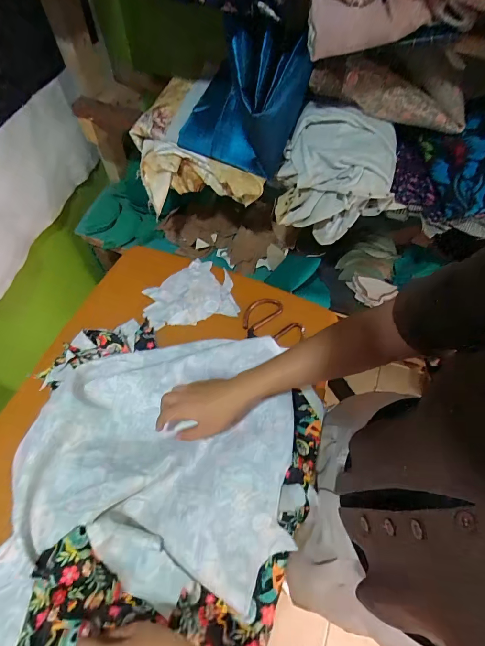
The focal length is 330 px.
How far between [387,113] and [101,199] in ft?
2.241

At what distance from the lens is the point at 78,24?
615 mm

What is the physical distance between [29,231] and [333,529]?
2.708 ft

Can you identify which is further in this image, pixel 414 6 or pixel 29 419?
pixel 29 419

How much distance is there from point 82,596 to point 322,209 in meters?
0.628

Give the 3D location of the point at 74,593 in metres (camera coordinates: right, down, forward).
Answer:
(-0.184, 0.297, 0.367)

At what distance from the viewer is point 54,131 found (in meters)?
0.754

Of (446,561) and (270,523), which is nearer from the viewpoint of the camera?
(446,561)

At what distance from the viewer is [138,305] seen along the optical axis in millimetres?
889

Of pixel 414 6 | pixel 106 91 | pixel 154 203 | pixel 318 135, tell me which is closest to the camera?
pixel 414 6

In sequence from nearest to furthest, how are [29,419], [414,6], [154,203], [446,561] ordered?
[446,561] < [414,6] < [154,203] < [29,419]

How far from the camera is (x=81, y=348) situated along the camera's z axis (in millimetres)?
573

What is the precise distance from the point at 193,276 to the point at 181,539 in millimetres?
443

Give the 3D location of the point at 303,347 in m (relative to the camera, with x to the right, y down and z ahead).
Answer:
(0.078, 0.031, 0.426)

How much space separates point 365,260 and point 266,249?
238 millimetres

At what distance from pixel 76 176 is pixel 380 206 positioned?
2.443 ft

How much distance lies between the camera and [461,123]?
1.710 ft

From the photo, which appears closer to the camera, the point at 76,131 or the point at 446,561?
the point at 446,561

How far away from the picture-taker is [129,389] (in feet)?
1.767

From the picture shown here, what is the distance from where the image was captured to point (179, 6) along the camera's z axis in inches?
17.23

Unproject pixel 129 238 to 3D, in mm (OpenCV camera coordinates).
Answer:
(-286, -213, 845)

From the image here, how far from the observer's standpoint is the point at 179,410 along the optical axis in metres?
0.445

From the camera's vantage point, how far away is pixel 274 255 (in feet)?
2.709
